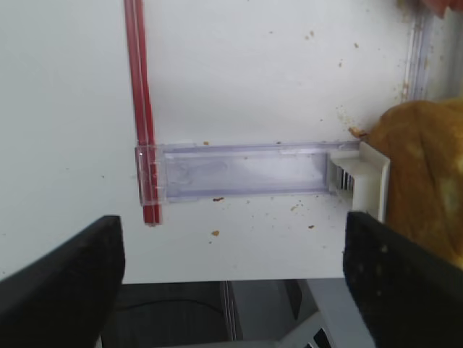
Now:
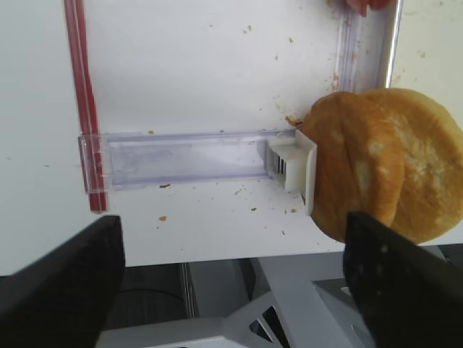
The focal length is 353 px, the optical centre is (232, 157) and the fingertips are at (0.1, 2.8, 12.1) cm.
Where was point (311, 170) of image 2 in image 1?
[385, 187]
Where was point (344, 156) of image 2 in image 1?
[425, 173]
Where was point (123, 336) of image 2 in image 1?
out of view
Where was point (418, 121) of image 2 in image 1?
out of view
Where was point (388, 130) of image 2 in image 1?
out of view
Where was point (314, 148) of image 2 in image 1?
[387, 163]
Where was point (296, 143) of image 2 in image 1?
[362, 157]
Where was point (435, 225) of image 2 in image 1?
out of view
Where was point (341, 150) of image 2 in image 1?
[420, 165]
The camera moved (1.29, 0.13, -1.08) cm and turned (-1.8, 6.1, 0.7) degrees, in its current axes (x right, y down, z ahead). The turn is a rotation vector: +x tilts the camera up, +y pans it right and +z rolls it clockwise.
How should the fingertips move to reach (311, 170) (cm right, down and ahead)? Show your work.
In image 1: (385, 187)
Lens distortion: small
Corrected for the turn = (385, 187) rotated by (1.8, -6.1, -0.7) degrees = (342, 173)
Parallax in x = 342 - 311 = 31 px
Pixels from centre = 342 - 232 = 110 px
Depth = (focal length × move right - pixels from centre × move ahead) / parallax = (353 × 1.29 - 110 × (-1.08)) / 31 = (455.37 - (-118.8)) / 31 = 574.17 / 31 = 18.5 cm
Right of the camera = (x - centre x) × depth / focal length = (311 - 232) × 18.5 / 353 = 4.1 cm
Down from the camera = (y - centre y) × depth / focal length = (170 - 157) × 18.5 / 353 = 0.7 cm
From the fingertips = (right, down, depth) - fingertips = (4.1, 0.7, 18.5) - (0.1, 2.8, 12.1) = (4.0, -2.1, 6.4) cm
Would the fingertips close on that exact spot? no
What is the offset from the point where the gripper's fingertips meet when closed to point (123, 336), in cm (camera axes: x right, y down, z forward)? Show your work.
In image 1: out of view, so can't triangulate
Depth ≈ 25.4 cm
Right of the camera ≈ -7.7 cm
Down from the camera ≈ 12.7 cm
From the fingertips = (right, down, depth) - fingertips = (-7.7, 12.7, 25.4) - (0.1, 2.8, 12.1) = (-7.8, 9.9, 13.3) cm
Would the fingertips close on that exact spot? no
